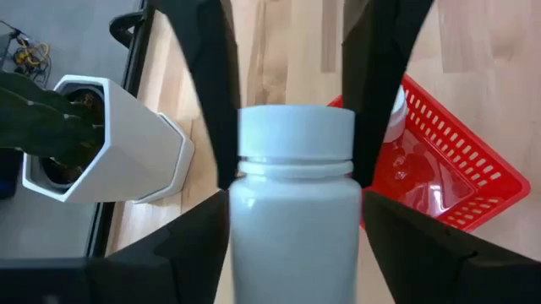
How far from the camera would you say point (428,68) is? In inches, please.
I'd say 11.8in.
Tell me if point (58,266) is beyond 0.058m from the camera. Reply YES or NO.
NO.
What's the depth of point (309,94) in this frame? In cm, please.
Depth: 34.6cm.
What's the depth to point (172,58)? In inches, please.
18.1in.
